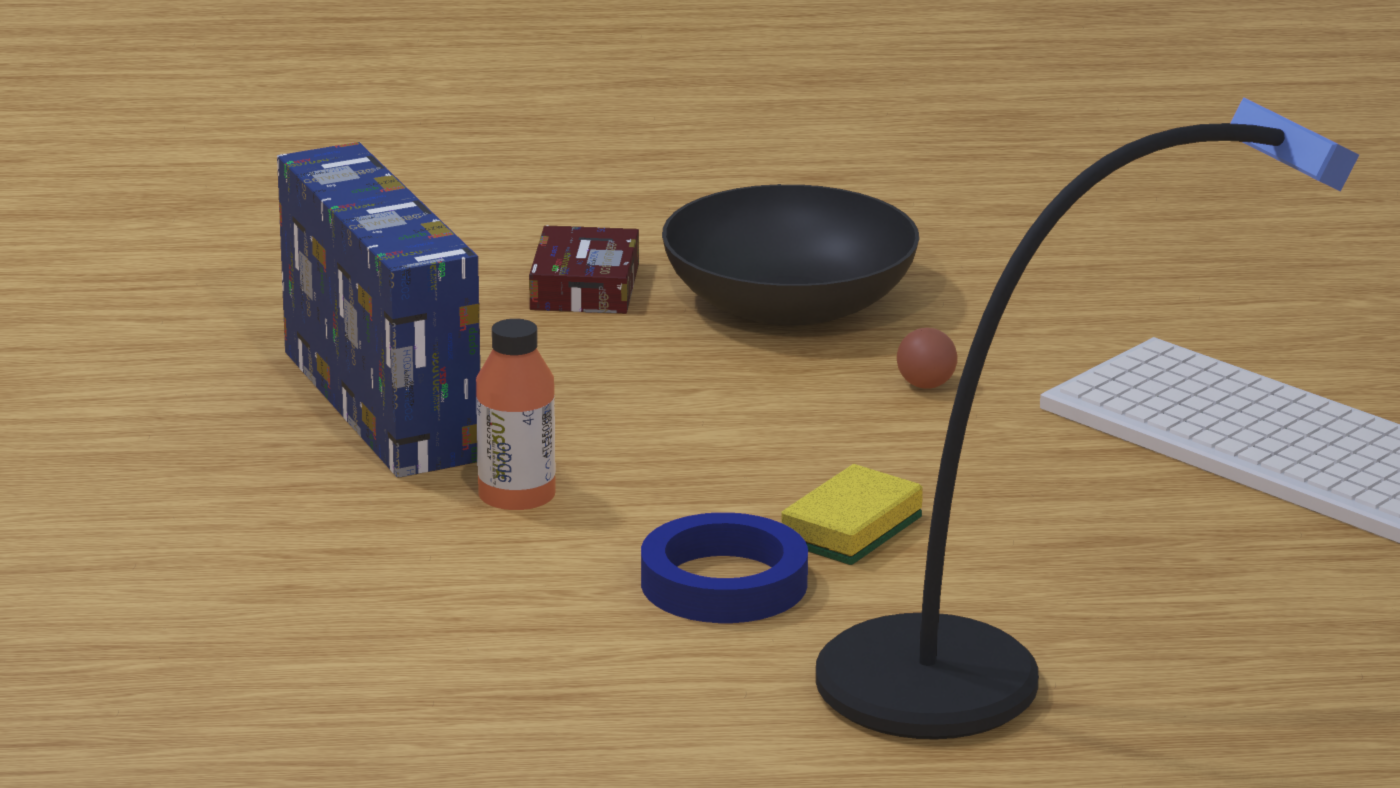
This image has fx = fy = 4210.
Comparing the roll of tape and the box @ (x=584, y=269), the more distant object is the box.
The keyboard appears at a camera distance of 9.4 ft.
